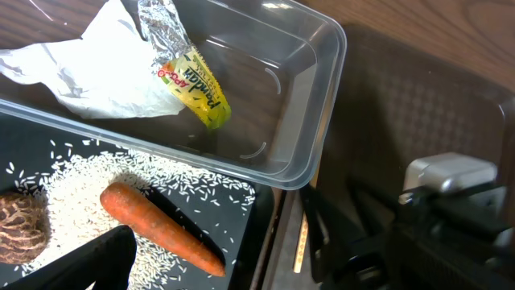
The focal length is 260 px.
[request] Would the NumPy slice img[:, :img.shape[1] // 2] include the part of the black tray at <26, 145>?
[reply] yes
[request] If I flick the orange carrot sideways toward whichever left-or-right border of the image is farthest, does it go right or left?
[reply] right
